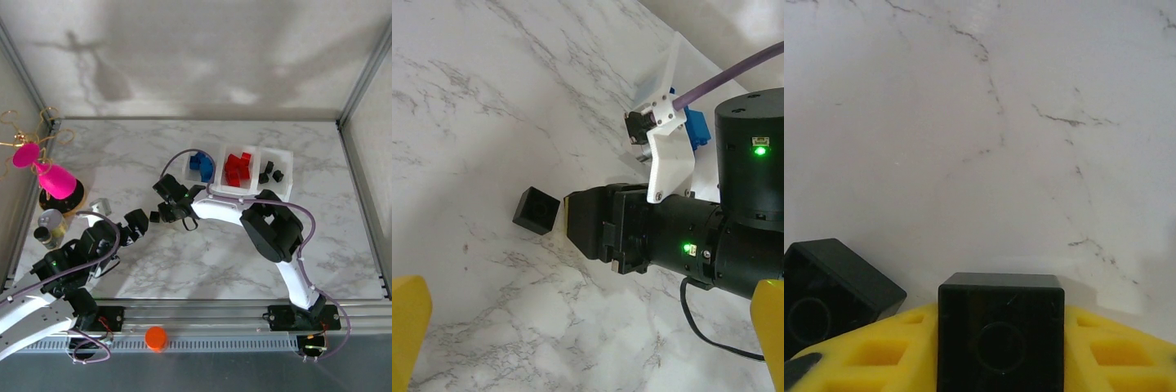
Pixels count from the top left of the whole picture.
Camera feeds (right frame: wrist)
(1) depth from camera for point (1134, 288)
Reply in plain English.
Solution: Measured from the camera, point (1134, 288) is 9.6 cm away.
(2) depth from camera for point (1075, 132)
Reply in plain English.
Solution: Measured from the camera, point (1075, 132) is 10.2 cm away.
(3) depth from camera for the small black plastic brick near (1001, 326)
Reply in plain English.
Solution: Measured from the camera, the small black plastic brick near (1001, 326) is 8.6 cm away.
(4) depth from camera for point (1132, 242)
Reply in plain English.
Solution: Measured from the camera, point (1132, 242) is 9.7 cm away.
(5) depth from camera for point (1041, 80)
Reply in plain English.
Solution: Measured from the camera, point (1041, 80) is 10.5 cm away.
